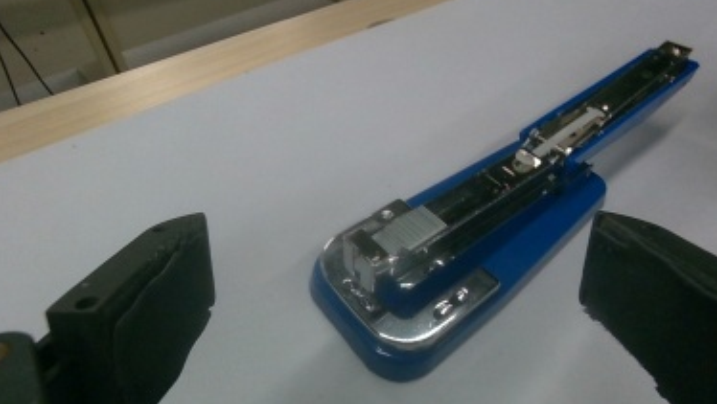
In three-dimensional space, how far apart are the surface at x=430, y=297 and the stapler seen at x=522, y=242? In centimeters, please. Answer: Approximately 4.9 cm.
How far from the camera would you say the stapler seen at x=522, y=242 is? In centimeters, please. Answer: Approximately 16.2 cm.
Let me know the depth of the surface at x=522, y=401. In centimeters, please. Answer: Approximately 13.1 cm.
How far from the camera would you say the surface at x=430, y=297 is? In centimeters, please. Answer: Approximately 13.7 cm.
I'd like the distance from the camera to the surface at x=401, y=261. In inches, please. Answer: Approximately 5.1 in.
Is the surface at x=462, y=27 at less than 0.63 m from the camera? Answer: Yep.
